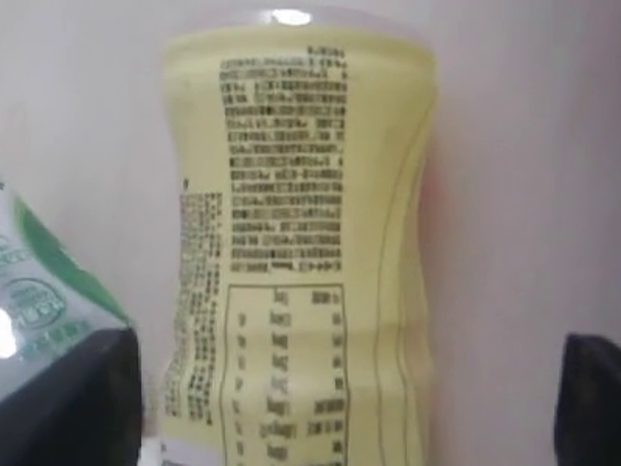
Estimate the distance from the camera to the yellow bottle seen at (308, 283). The yellow bottle seen at (308, 283) sits about 0.155 m away.
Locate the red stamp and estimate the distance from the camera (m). I don't see a red stamp.
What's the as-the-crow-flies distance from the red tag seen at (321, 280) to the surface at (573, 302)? I can't spot any red tag.
